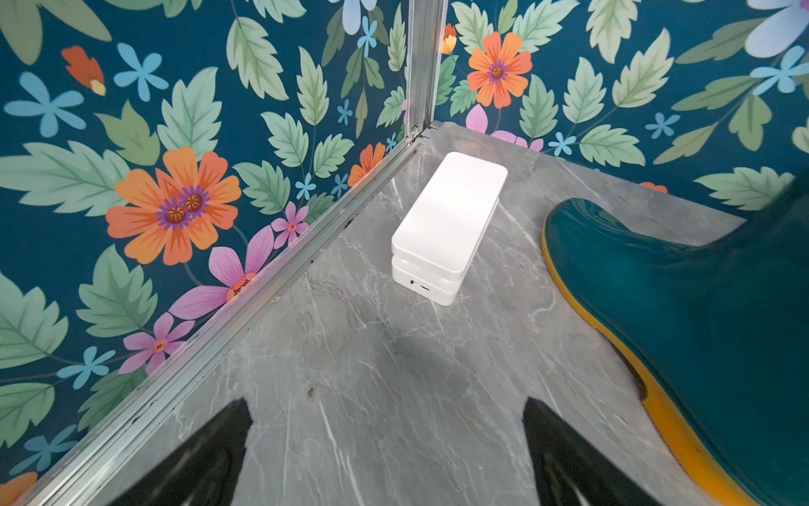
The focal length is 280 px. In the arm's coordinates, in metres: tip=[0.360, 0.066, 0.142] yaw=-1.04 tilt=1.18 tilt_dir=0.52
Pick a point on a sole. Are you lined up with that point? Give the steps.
Sole: at (703, 469)
Where the gripper would land if lowered vertically: (388, 465)
Error right in the picture ~ 0.201 m
Error up in the picture ~ -0.003 m
Picture right, in the arm's axes = (cos(yaw), sin(yaw)) = (cos(-1.04), sin(-1.04)) = (0.506, -0.862)
Picture up, in the arm's axes = (-sin(yaw), cos(yaw)) = (0.862, 0.506)
Move = error right * picture right + error up * picture up = 0.201 * (0.506, -0.862) + (-0.003) * (0.862, 0.506) = (0.099, -0.175) m
Goal = tip + move = (0.360, 0.066) + (0.099, -0.175) = (0.459, -0.109) m
Distance to move = sqrt(0.099**2 + (-0.175)**2) = 0.201 m
Lined up (within 0.02 m)? 0.201 >= 0.02, so no
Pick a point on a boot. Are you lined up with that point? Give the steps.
Boot: at (700, 313)
Where the gripper would land if lowered vertically: (388, 465)
Error right in the picture ~ 0.197 m
Error up in the picture ~ 0.067 m
Picture right, in the arm's axes = (cos(yaw), sin(yaw)) = (cos(-1.04), sin(-1.04)) = (0.506, -0.862)
Picture up, in the arm's axes = (-sin(yaw), cos(yaw)) = (0.862, 0.506)
Move = error right * picture right + error up * picture up = 0.197 * (0.506, -0.862) + 0.067 * (0.862, 0.506) = (0.157, -0.136) m
Goal = tip + move = (0.360, 0.066) + (0.157, -0.136) = (0.517, -0.070) m
Distance to move = sqrt(0.157**2 + (-0.136)**2) = 0.208 m
Lined up (within 0.02 m)? 0.208 >= 0.02, so no
